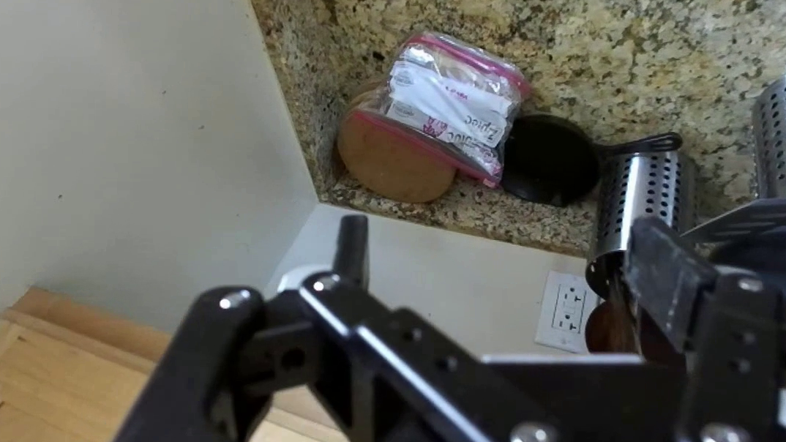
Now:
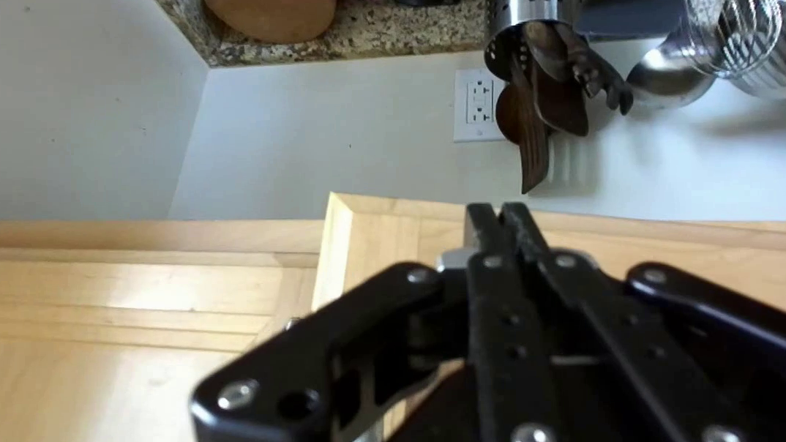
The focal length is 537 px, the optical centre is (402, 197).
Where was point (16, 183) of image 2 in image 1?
[131, 272]
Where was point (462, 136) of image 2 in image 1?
[545, 339]
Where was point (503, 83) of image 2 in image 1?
[596, 298]
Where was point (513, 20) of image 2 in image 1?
[622, 245]
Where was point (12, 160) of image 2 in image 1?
[136, 251]
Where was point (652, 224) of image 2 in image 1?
out of view
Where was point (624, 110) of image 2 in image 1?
hidden
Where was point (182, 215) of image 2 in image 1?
hidden
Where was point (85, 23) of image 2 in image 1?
[237, 146]
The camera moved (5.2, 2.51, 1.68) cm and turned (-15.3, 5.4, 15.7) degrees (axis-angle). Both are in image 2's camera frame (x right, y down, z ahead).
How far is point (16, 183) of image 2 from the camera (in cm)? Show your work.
In image 1: (131, 272)
Lens distortion: small
With the camera's turn undone = (131, 272) rotated by (15.3, -5.4, -15.7) degrees = (83, 210)
Disparity in x = 83 − 16 = 67 px
Pixels from centre = 83 − 402 = -319 px
Depth = (focal length × move right − pixels from centre × move ahead) / disparity = (537 × 5.2 − (-319) × 1.68) / 67 = (2792.4 − (-535.92)) / 67 = 3328.32 / 67 = 49.7 cm
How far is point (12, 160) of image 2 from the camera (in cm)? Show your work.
In image 1: (136, 251)
Lens distortion: small
With the camera's turn undone = (136, 251) rotated by (15.3, -5.4, -15.7) degrees = (79, 188)
Disparity in x = 79 − 12 = 67 px
Pixels from centre = 79 − 402 = -323 px
Depth = (focal length × move right − pixels from centre × move ahead) / disparity = (537 × 5.2 − (-323) × 1.68) / 67 = (2792.4 − (-542.64)) / 67 = 3335.04 / 67 = 49.8 cm
